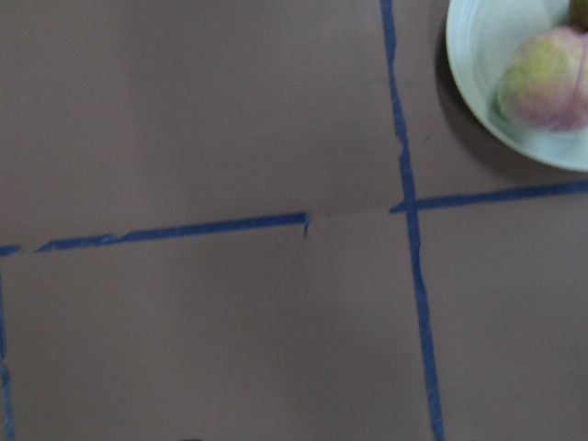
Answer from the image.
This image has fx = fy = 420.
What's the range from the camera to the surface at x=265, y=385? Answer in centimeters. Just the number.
38.0
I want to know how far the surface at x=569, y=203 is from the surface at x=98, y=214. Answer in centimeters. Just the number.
41.8
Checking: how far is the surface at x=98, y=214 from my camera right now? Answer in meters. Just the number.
0.400
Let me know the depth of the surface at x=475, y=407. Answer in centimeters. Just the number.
36.1
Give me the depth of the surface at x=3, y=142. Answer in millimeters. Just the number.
412
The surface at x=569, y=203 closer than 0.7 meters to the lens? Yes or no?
yes
